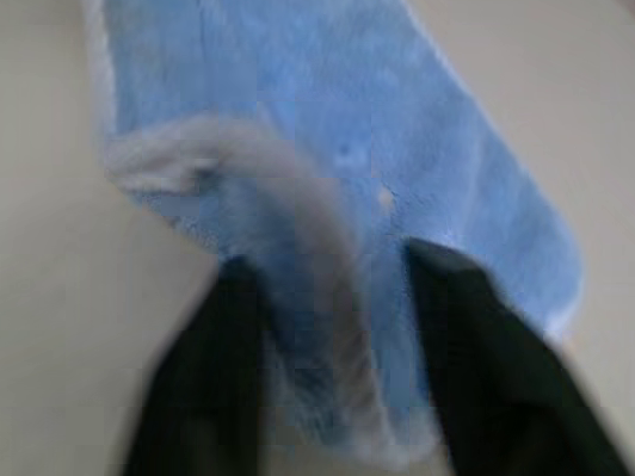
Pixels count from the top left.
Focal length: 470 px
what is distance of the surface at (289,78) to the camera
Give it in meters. 0.134
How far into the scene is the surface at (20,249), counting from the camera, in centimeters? 10.8
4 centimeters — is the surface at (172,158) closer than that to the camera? no
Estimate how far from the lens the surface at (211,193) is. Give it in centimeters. 10.1
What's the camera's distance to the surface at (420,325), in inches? 3.4
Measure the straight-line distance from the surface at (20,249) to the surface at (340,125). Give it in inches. 3.4
